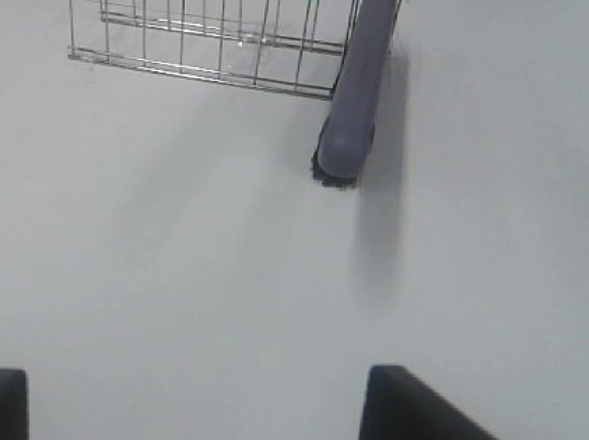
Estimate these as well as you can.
find the forward offset of the brush from the fingertips along the tool axis
(in cm) Digits only. Answer: 40.3
The gripper should point straight at the brush. How far must it move in each in-plane direction (cm)? Digits only. Positive means right and down. Answer: (12.5, -0.4)
